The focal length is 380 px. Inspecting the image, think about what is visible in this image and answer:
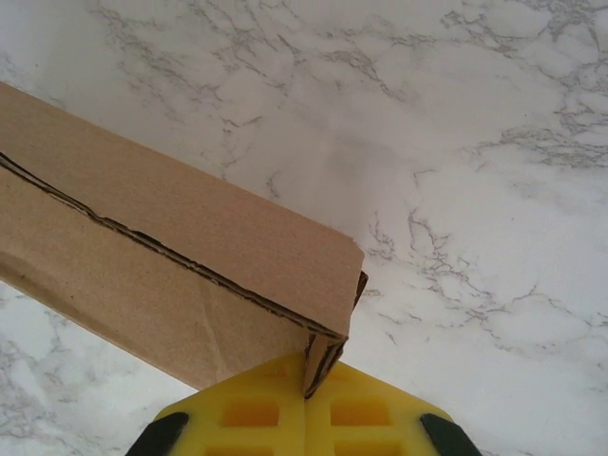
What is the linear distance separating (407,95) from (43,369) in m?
0.346

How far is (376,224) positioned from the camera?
258 mm

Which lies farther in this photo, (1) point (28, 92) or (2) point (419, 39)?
(1) point (28, 92)

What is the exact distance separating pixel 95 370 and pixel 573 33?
0.414 m

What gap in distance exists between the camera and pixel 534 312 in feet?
0.802

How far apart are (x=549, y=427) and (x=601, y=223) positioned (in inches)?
5.42

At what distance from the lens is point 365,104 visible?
25.9 centimetres

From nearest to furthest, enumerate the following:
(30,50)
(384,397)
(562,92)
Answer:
(384,397) < (562,92) < (30,50)

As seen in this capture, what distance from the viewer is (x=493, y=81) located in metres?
0.247

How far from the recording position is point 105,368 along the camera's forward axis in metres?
0.287

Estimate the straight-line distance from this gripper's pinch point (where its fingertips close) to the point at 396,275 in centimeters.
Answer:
17.5

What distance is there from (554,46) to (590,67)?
0.087 ft

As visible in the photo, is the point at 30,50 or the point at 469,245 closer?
the point at 469,245

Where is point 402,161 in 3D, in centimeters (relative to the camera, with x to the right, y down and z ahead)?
(6.7, -4.8, 25.6)

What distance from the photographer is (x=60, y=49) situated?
29.2 cm

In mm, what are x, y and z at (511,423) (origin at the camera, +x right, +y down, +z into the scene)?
(138, 128, 247)

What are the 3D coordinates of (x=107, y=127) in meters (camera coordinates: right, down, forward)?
(-0.151, -0.080, 0.287)

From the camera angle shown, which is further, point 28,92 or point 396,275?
point 28,92

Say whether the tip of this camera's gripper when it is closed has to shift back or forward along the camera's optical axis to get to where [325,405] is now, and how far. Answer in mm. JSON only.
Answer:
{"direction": "back", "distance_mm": 24}

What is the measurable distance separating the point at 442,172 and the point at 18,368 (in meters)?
0.358

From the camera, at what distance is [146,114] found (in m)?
0.282

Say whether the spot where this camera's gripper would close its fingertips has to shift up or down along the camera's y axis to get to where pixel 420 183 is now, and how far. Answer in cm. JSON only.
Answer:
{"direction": "up", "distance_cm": 6.8}

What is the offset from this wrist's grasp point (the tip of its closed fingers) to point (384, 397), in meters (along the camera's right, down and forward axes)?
(0.015, -0.005, -0.023)

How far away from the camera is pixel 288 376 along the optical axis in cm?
7.9

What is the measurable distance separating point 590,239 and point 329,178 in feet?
0.573

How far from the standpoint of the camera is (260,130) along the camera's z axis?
0.884 ft

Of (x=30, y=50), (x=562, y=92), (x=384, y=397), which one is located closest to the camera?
(x=384, y=397)
